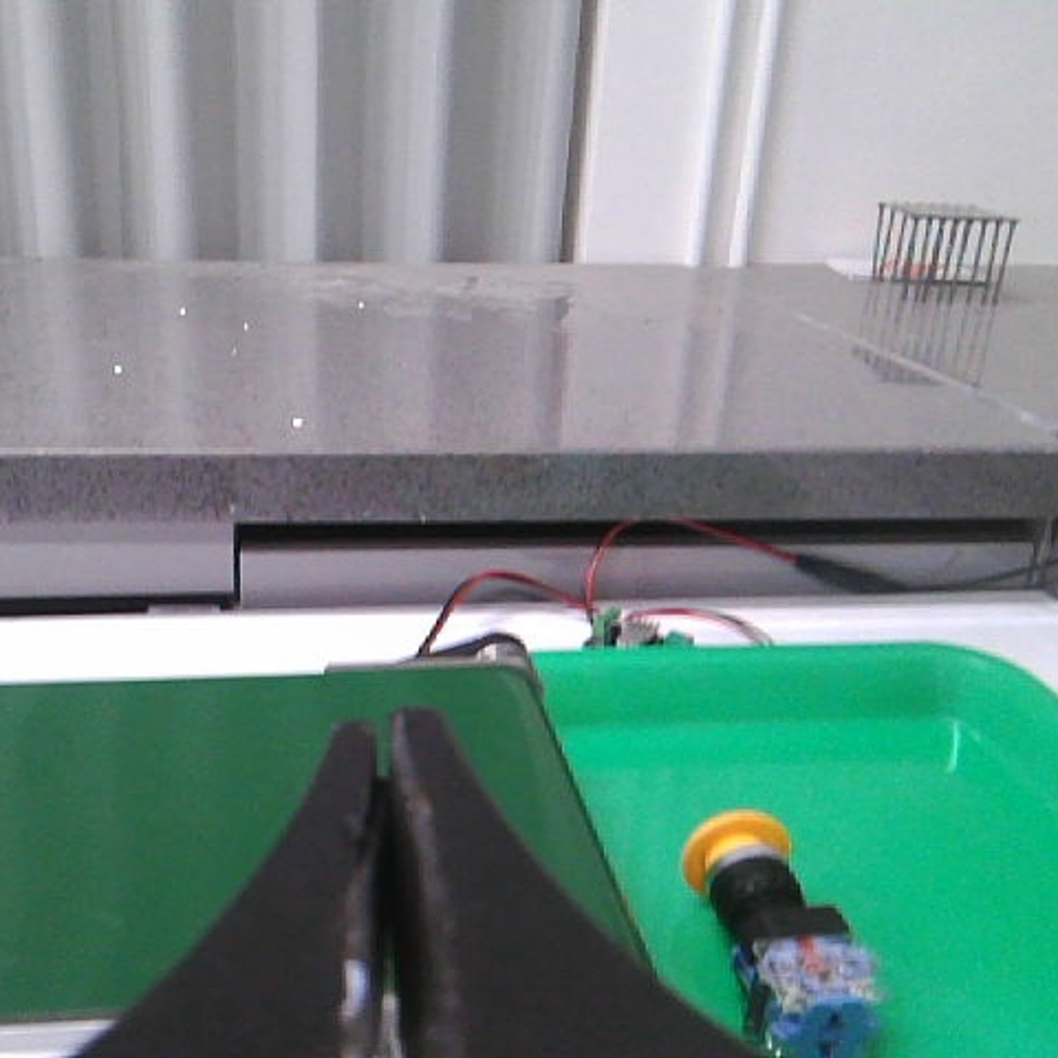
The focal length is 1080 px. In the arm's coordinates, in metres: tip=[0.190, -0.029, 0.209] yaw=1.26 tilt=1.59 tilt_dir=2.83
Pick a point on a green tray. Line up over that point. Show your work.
Green tray: pixel (924, 770)
Going straight down, the gripper lands: below the picture
Error right in the picture ~ 0.227 m
Error up in the picture ~ 0.300 m
Picture right, in the arm's axes = (cos(yaw), sin(yaw)) = (cos(1.26), sin(1.26)) = (0.306, 0.952)
Picture up, in the arm's axes = (-sin(yaw), cos(yaw)) = (-0.952, 0.306)
Move = error right * picture right + error up * picture up = 0.227 * (0.306, 0.952) + 0.300 * (-0.952, 0.306) = (-0.216, 0.308) m
New position = tip + move = (0.190, -0.029) + (-0.216, 0.308) = (-0.026, 0.279) m
Length of the move = sqrt((-0.216)**2 + 0.308**2) = 0.376 m
Lined up before the move (within 0.02 m)? 0.376 >= 0.02, so no
